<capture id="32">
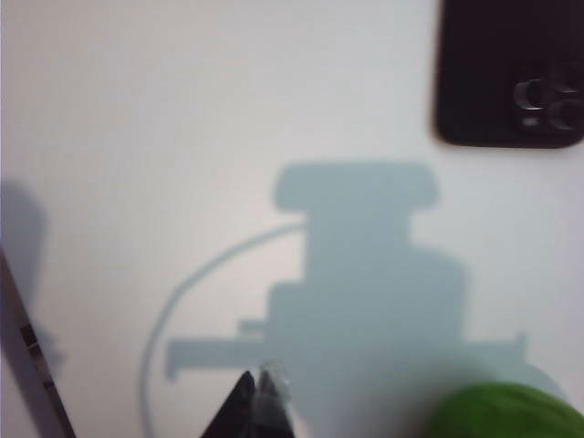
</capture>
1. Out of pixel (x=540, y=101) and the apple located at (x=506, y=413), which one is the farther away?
Pixel (x=540, y=101).
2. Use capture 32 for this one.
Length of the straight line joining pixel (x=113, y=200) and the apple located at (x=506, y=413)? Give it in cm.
21.6 centimeters.
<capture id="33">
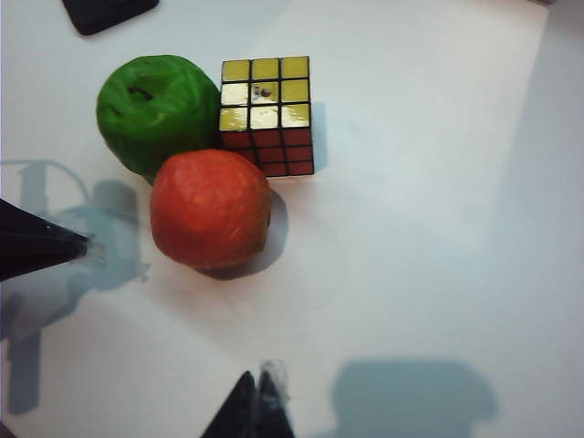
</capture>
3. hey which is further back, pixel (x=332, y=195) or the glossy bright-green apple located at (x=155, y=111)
Pixel (x=332, y=195).
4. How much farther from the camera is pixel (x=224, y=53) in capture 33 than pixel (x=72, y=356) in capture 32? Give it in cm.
12.3 centimeters.
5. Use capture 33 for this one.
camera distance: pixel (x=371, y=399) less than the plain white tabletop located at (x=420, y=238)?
Yes.
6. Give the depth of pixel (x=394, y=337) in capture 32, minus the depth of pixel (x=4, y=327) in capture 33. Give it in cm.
-4.9 centimeters.
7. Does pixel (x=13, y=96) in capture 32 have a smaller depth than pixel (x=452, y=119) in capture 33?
Yes.
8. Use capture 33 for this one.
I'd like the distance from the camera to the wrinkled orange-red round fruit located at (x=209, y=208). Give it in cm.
21.4 centimeters.
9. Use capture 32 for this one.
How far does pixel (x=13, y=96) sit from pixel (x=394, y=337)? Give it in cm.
25.0 centimeters.
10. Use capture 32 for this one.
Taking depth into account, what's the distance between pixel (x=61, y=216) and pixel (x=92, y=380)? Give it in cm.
9.1 centimeters.
